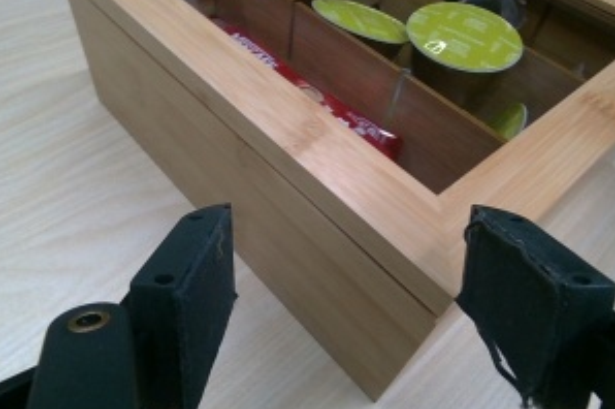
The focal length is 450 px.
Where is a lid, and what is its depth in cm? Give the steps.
Pixel: (461, 36)
Edges: (407, 23), (521, 51)
Size in pixels = √((521 - 407)² + (51 - 23)²) = 117 px
Real size ≈ 5.3 cm
Depth = focal length · real size / size in pixels = 450 · 5.3 / 117 = 20.4 cm
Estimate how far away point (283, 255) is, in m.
0.173
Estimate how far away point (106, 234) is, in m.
0.210
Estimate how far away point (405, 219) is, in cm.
12.4
